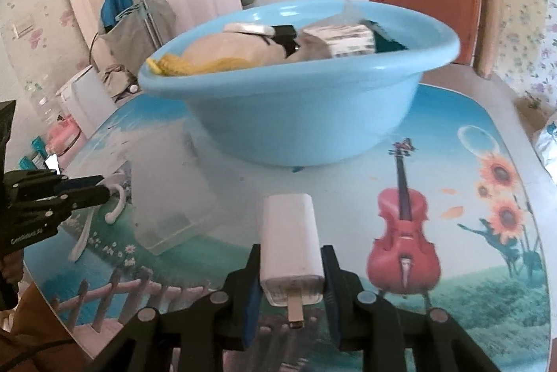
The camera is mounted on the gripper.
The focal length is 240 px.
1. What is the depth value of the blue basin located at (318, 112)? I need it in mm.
Roughly 118 millimeters.
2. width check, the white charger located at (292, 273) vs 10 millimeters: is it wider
Yes.
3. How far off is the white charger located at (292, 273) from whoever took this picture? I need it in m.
Roughly 0.085 meters.
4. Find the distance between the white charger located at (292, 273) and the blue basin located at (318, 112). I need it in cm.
Roughly 7.8 centimeters.
